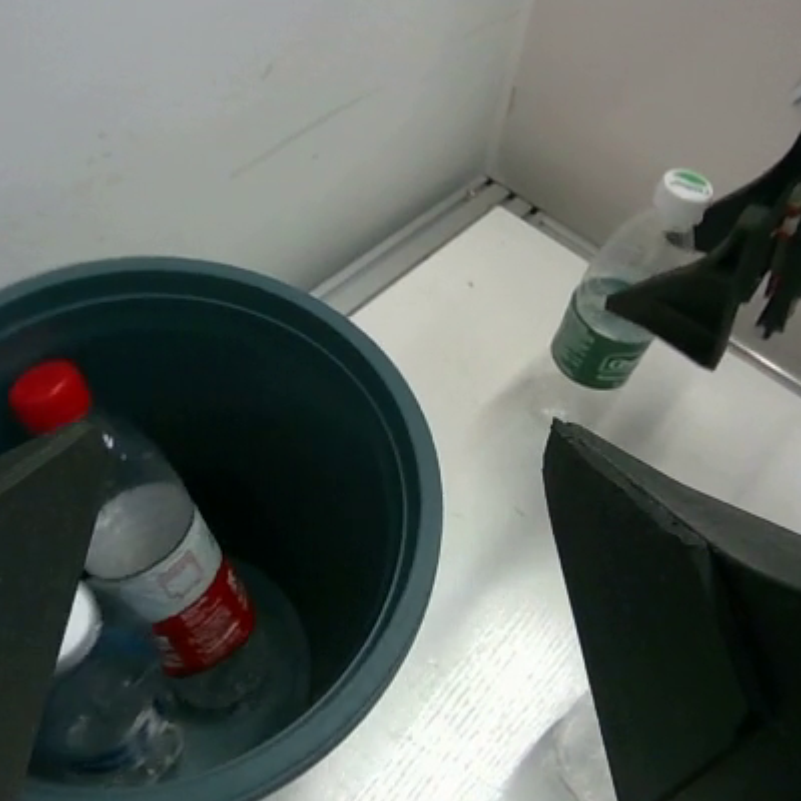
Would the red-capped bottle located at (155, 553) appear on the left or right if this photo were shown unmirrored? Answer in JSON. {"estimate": "left"}
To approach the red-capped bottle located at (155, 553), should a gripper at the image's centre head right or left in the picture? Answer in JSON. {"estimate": "left"}
